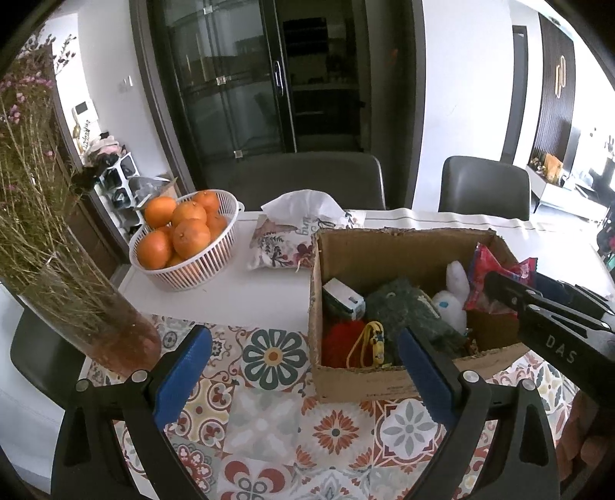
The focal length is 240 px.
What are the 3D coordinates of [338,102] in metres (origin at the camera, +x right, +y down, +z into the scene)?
(0.206, -0.984, 1.218)

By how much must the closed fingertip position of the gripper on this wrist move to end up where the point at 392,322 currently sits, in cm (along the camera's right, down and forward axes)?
(9.5, 3.1, 10.7)

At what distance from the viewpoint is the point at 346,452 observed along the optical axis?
210mm

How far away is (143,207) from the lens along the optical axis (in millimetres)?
1278

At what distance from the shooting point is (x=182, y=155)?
134.4cm

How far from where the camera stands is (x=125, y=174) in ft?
3.940

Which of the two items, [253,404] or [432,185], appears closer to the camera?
[253,404]

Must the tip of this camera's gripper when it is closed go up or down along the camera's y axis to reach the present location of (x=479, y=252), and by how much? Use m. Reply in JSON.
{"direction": "up", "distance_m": 0.042}

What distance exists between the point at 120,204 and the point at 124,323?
1.558 meters

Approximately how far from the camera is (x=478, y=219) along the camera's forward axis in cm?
46.1

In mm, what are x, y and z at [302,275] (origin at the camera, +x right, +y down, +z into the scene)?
(-4, 25, 406)

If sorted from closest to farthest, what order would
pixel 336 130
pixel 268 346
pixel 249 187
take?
1. pixel 268 346
2. pixel 249 187
3. pixel 336 130

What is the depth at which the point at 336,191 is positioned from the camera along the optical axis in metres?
0.512

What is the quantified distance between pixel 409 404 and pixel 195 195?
1.826ft

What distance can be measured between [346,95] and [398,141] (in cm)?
44.6

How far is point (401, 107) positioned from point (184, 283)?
1.475 metres

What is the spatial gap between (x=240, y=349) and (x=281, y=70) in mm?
1313

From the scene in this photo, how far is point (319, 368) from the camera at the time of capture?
0.492 feet

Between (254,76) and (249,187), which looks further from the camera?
(254,76)

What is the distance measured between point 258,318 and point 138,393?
0.303 meters

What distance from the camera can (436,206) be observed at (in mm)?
1374

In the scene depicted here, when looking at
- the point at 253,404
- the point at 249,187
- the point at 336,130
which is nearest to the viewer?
the point at 253,404

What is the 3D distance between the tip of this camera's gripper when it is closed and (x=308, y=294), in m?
0.250

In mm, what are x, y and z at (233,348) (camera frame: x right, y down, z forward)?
(-106, 130, 325)

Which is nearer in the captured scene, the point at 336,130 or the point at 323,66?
the point at 323,66

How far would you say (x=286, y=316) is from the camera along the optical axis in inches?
13.99

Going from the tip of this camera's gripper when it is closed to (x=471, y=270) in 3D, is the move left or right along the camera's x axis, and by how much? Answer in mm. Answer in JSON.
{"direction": "right", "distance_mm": 129}
